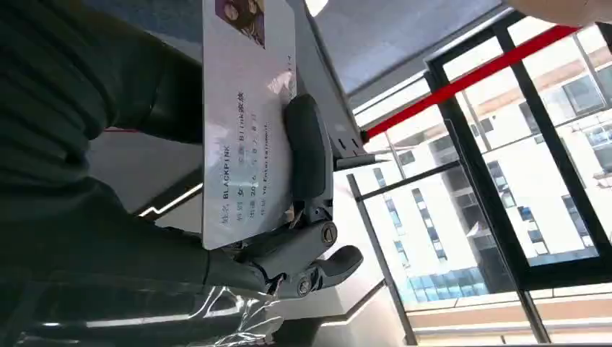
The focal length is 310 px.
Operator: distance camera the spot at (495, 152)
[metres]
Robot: 2.97 m
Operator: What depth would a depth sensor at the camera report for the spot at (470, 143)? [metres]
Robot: 3.07 m
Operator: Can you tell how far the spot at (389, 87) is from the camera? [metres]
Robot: 3.50 m
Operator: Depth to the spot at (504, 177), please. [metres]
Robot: 2.94 m
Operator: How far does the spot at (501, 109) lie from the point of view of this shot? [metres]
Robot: 2.94 m
